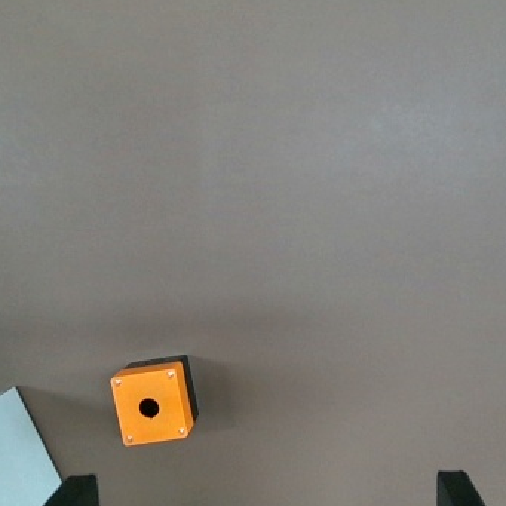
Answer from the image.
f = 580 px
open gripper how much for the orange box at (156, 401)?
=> 8.3 cm
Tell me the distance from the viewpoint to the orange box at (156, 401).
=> 61.1 cm
